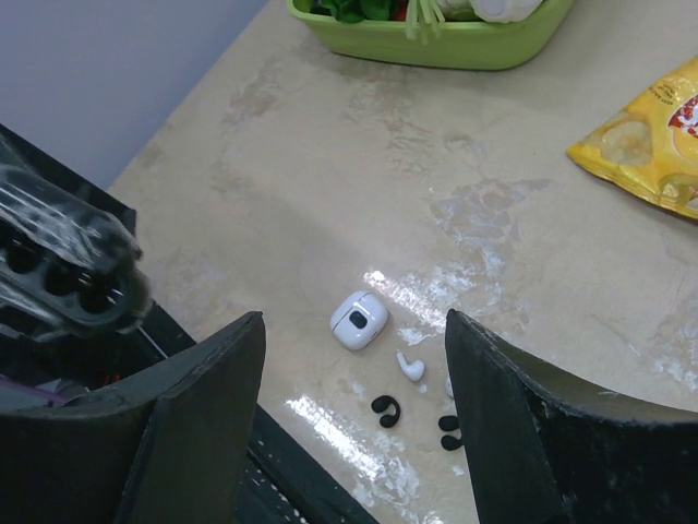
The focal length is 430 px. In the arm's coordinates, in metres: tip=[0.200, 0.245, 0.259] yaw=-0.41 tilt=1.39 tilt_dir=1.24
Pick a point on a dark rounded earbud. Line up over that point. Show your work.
Dark rounded earbud: at (449, 442)
Going straight down, the gripper lands at: (465, 424)
Error right in the picture ≈ -0.012 m
Error up in the picture ≈ -0.014 m
Picture right, in the arm's axes = (cos(yaw), sin(yaw)) = (cos(-0.41), sin(-0.41)) = (0.917, -0.399)
Picture up, in the arm's axes = (-sin(yaw), cos(yaw)) = (0.399, 0.917)
Move = error right × picture right + error up × picture up = -0.012 × (0.917, -0.399) + (-0.014) × (0.399, 0.917) = (-0.017, -0.008) m
New position = tip + move = (0.200, 0.245) + (-0.017, -0.008) = (0.183, 0.237) m
Distance to move = √((-0.017)² + (-0.008)²) = 0.019 m
Lined up to begin with (within 0.02 m)? 0.019 < 0.02, so yes
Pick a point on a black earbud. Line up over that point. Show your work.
Black earbud: at (384, 401)
Going straight down, the gripper lands at: (465, 424)
Error right in the picture ≈ -0.065 m
Error up in the picture ≈ 0.021 m
Picture right, in the arm's axes = (cos(yaw), sin(yaw)) = (cos(-0.41), sin(-0.41)) = (0.917, -0.399)
Picture up, in the arm's axes = (-sin(yaw), cos(yaw)) = (0.399, 0.917)
Move = error right × picture right + error up × picture up = -0.065 × (0.917, -0.399) + 0.021 × (0.399, 0.917) = (-0.051, 0.045) m
New position = tip + move = (0.200, 0.245) + (-0.051, 0.045) = (0.149, 0.290) m
Distance to move = √((-0.051)² + 0.045²) = 0.068 m
Lined up to begin with (within 0.02 m)? 0.068 ≥ 0.02, so no
